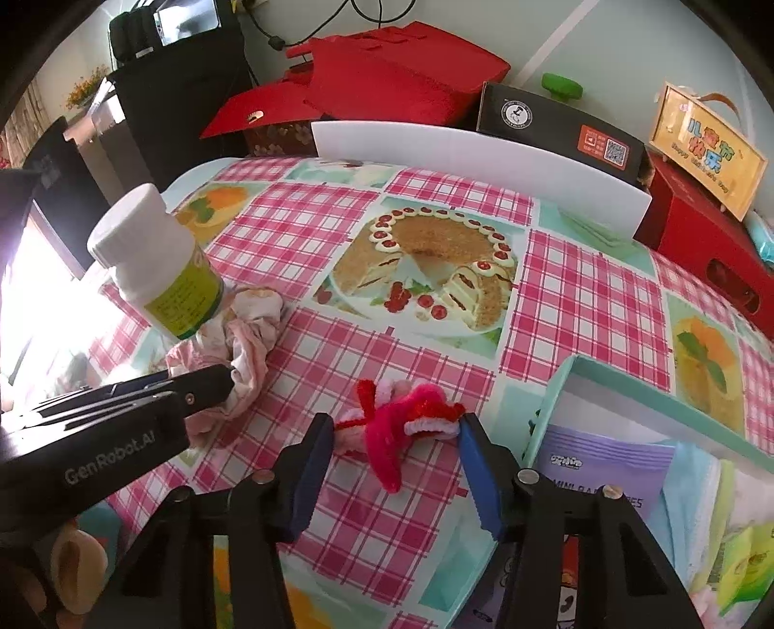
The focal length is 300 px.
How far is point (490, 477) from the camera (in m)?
0.08
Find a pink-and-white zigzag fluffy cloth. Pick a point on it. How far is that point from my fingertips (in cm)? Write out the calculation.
Where the fingertips would meet: pixel (394, 422), depth: about 12.9 cm
Pink-and-white zigzag fluffy cloth: pixel (399, 411), depth: about 11.3 cm
Ahead = object depth - fingertip depth = 11.3 - 12.9 = -1.6 cm
Right of the fingertips: about 0.2 cm
Down from the fingertips: about -0.9 cm
Straight-line distance = sqrt(ahead^2 + right^2 + down^2) = sqrt((-1.6)^2 + 0.2^2 + (-0.9)^2) = 1.8 cm
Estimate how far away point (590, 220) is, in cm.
20.3
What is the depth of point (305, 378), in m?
0.15
